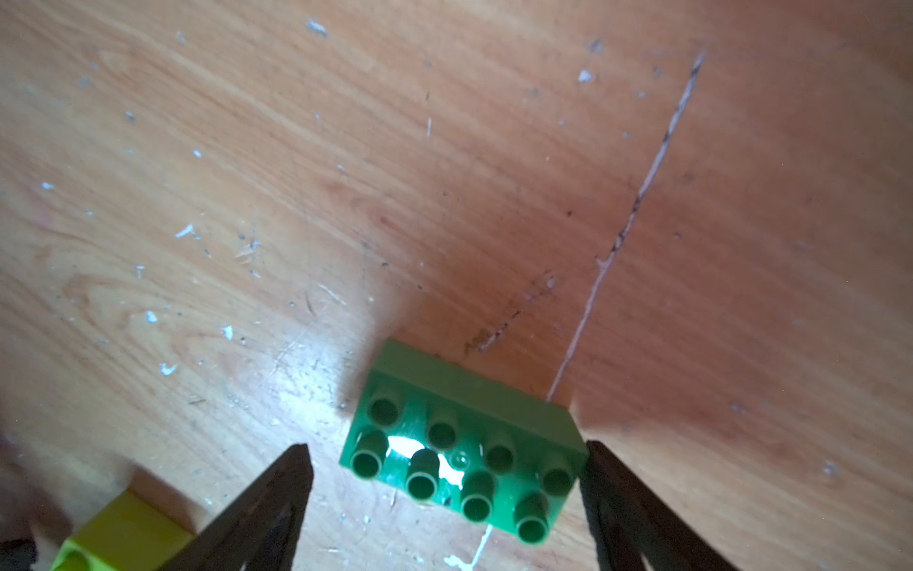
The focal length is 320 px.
Robot: what's my move to the lego block at (131, 538) in my own frame, on all axes? Report lengths in cm. Return JSON. Positive means right and up and forward.
=> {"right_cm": -11.6, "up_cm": -4.4, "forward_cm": 0.2}
Shift the hand to face the dark green lego brick: how much over and up or down? Report lengths in cm. Return JSON. Use signs: + is right and up.
=> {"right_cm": 0.9, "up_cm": 1.2}
